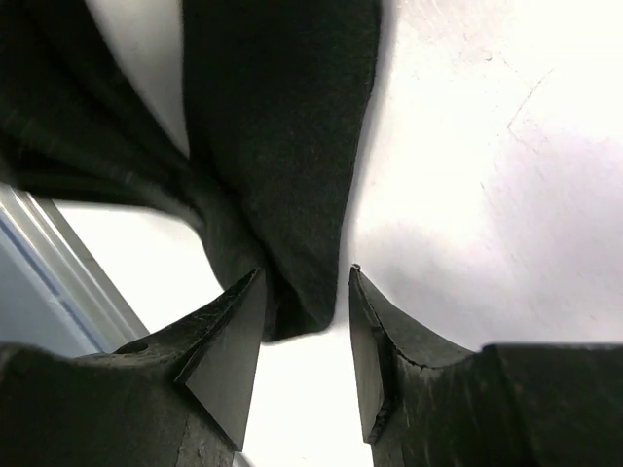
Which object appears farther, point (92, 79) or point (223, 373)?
point (92, 79)

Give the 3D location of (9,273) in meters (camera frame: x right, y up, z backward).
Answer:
(-0.289, -0.040, -0.353)

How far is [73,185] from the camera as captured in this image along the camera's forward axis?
0.159 meters

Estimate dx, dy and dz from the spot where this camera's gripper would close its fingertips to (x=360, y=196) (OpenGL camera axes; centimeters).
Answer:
(2.4, 3.4, -2.1)

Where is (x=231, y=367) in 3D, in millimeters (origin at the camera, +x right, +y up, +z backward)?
(-22, -35, -97)

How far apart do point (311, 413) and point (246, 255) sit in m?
0.127

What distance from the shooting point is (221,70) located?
168 mm

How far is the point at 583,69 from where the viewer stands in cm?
11.8

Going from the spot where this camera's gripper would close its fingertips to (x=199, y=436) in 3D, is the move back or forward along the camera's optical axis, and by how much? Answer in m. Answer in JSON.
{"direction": "back", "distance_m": 0.076}

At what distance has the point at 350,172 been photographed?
166 millimetres

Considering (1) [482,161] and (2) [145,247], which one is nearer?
(1) [482,161]

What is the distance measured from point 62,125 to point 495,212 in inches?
6.08

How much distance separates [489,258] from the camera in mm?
157

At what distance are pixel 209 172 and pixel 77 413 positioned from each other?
0.159 m

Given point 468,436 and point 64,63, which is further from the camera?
point 64,63

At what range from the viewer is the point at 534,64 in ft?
0.403

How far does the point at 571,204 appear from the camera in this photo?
13.5cm

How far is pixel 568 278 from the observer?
14.6 cm

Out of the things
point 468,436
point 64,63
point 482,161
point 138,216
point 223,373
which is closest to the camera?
point 468,436

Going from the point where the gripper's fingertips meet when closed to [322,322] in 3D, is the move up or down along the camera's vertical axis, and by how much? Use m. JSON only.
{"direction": "down", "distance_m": 0.030}

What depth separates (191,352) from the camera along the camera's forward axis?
0.240 feet

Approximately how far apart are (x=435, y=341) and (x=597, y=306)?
10.6cm

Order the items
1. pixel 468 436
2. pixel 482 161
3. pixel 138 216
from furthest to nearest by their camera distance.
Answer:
pixel 138 216
pixel 482 161
pixel 468 436

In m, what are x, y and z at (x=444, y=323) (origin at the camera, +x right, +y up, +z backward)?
(0.058, -0.043, -0.179)

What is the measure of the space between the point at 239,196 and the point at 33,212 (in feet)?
0.694

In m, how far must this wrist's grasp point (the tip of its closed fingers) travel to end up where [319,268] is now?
0.040
